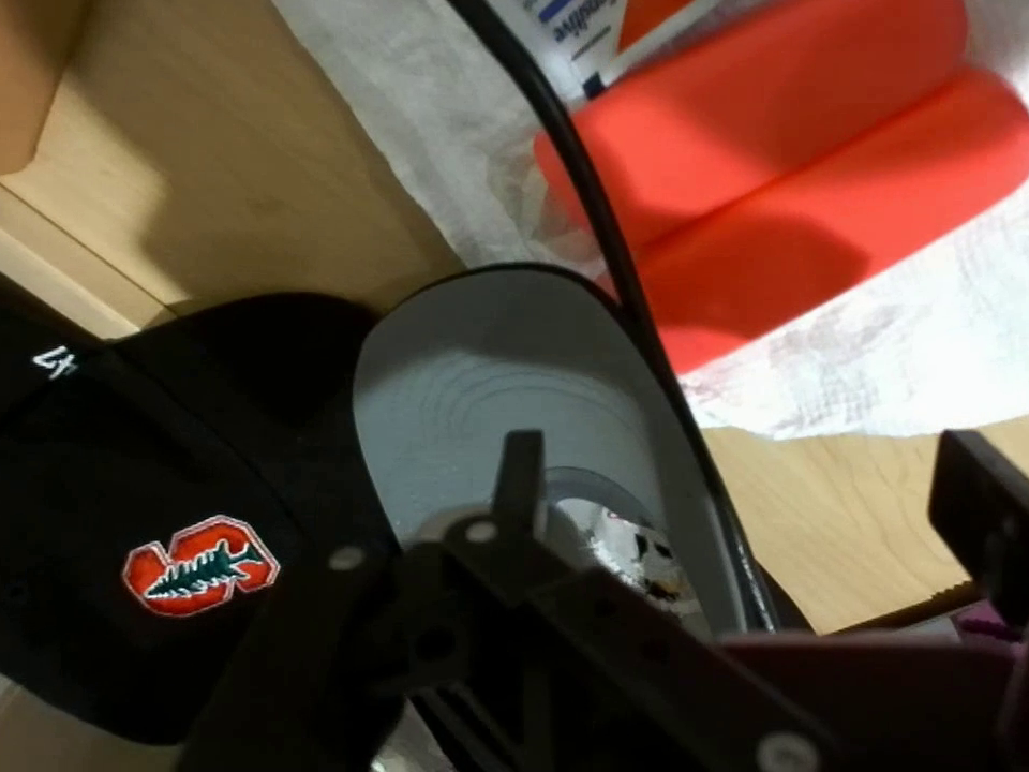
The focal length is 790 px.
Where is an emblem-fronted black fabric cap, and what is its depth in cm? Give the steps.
Pixel: (133, 470)
Edge pixels: (102, 727), (160, 327)
Span in the image = sqrt((160 - 102)^2 + (727 - 327)^2) = 404 px
Physical span ≈ 15.0 cm
Depth = focal length * physical span / span in the image = 790 * 15.0 / 404 = 29.3 cm
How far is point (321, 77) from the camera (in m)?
0.231
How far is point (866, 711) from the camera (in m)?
0.086
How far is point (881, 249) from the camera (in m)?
0.207
